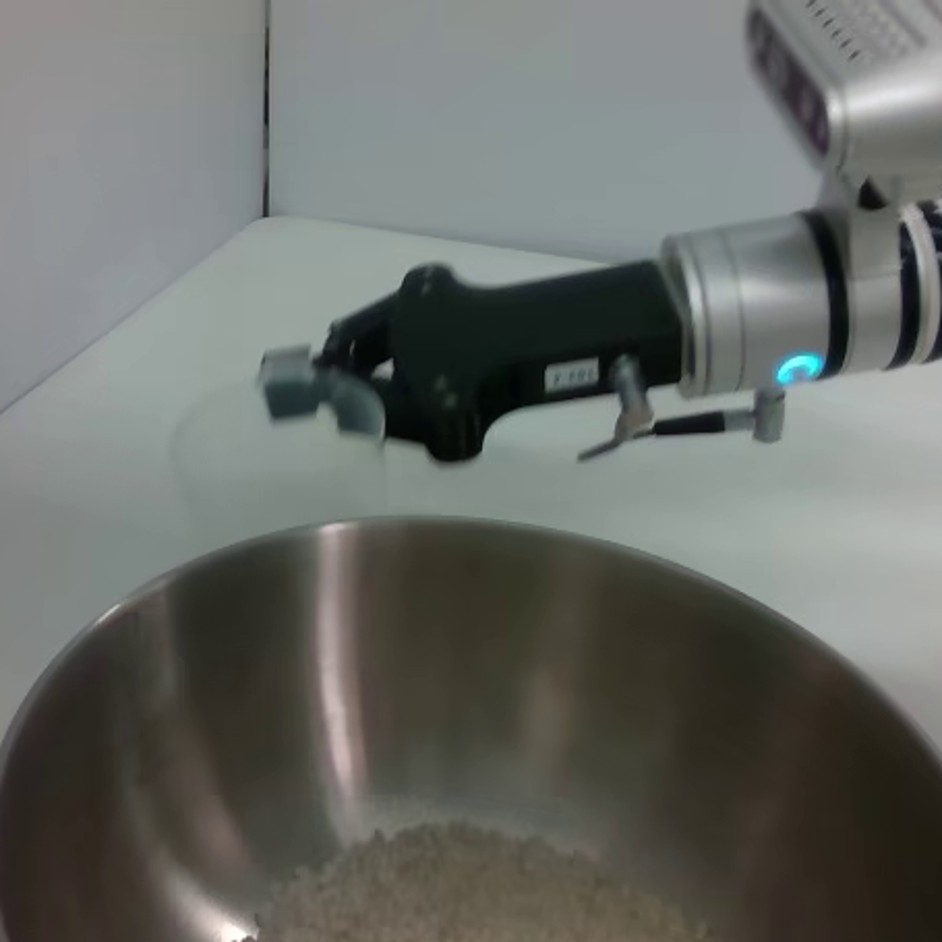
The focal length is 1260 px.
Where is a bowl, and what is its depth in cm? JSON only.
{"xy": [311, 692], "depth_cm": 38.2}
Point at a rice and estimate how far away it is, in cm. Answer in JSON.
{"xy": [454, 909], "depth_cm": 36.0}
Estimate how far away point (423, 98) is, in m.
0.774
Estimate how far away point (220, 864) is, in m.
0.359
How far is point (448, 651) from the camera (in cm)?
38.9
